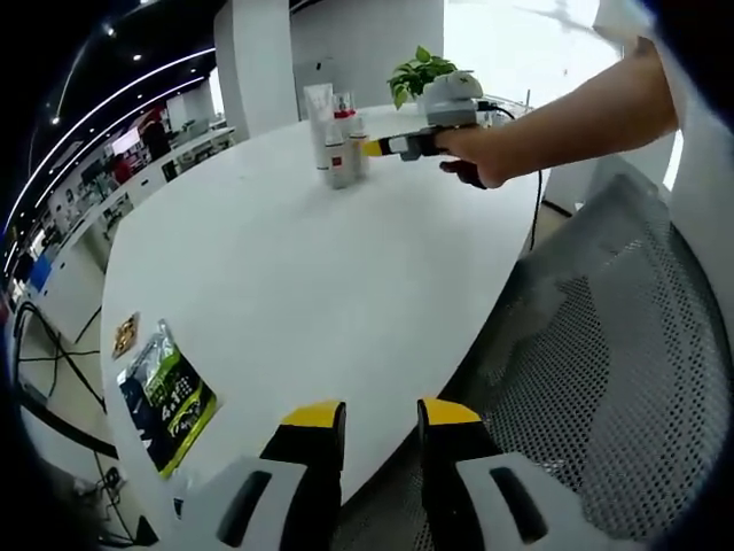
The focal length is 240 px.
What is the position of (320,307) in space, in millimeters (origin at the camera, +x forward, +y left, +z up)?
(226, 55, -15)

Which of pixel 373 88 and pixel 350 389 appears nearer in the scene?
pixel 350 389

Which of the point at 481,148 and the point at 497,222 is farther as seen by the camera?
the point at 497,222

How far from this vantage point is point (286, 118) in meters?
2.220

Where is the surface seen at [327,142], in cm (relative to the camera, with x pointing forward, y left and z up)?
(33.2, 8.3, 23.8)

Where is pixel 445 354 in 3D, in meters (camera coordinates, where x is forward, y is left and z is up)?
(0.192, -0.055, -0.052)

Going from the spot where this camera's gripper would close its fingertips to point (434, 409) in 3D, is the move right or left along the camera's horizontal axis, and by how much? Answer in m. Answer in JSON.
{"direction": "right", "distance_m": 0.027}

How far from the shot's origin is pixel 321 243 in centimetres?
28.7

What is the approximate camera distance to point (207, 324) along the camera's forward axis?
212mm

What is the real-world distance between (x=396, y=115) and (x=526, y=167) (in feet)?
3.352

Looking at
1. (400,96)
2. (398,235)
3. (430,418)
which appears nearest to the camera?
(430,418)

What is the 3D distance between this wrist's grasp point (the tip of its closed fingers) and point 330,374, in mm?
70

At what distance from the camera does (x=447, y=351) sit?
0.193 m

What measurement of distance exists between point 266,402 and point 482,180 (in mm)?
324

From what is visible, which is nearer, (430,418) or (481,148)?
(430,418)

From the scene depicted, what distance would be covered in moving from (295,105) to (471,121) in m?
3.070

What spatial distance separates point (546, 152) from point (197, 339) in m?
0.418

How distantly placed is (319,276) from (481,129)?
0.251 meters

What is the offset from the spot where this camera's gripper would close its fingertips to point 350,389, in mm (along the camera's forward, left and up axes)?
(50, 19, -25)

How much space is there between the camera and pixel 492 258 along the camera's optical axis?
0.266 meters

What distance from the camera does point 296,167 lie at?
0.477 metres

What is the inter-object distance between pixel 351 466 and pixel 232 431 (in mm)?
100

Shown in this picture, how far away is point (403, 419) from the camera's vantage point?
158 mm

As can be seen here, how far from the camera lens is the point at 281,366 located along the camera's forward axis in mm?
186

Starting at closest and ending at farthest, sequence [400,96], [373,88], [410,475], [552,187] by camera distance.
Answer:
[410,475], [400,96], [552,187], [373,88]

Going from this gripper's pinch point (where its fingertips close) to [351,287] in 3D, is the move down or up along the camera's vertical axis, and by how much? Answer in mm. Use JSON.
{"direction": "up", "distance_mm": 54}

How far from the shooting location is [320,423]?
0.291 feet
